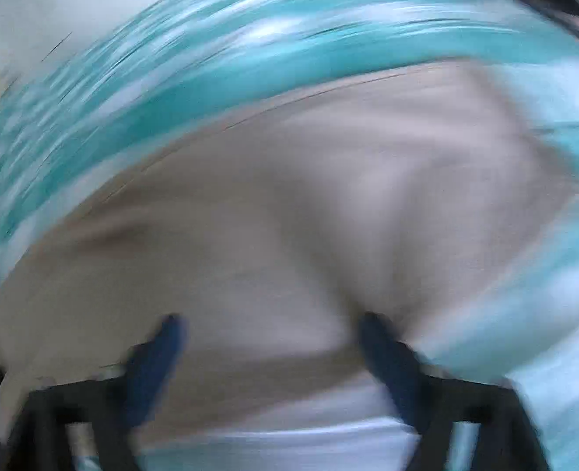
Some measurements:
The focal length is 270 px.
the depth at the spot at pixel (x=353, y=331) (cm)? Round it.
That's 11 cm.
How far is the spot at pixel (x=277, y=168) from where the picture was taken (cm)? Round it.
15 cm, roughly.
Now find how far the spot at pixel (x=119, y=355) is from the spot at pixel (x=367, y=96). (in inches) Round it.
Just about 9 in.
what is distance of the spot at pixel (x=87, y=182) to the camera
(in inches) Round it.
Close to 8 in.
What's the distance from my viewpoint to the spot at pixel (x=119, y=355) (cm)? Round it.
Approximately 12 cm.
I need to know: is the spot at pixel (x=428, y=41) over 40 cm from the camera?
No
